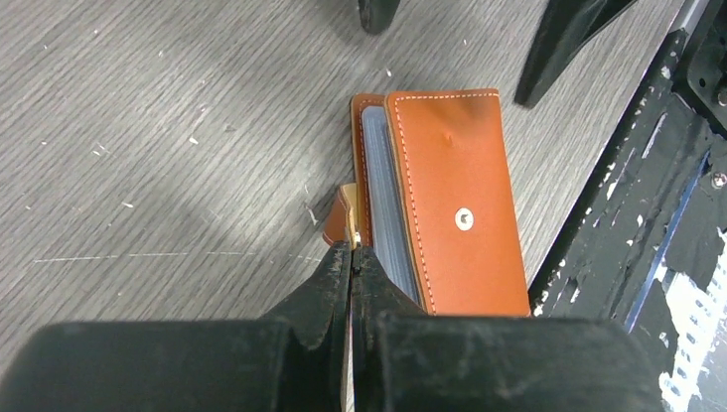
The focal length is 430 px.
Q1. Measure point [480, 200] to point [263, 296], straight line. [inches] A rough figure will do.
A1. about 4 in

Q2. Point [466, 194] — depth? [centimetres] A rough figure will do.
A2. about 17 cm

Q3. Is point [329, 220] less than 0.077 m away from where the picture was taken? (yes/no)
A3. no

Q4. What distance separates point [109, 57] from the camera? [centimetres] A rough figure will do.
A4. about 16 cm

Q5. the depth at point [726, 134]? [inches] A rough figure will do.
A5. about 11 in

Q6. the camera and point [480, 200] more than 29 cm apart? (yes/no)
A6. no

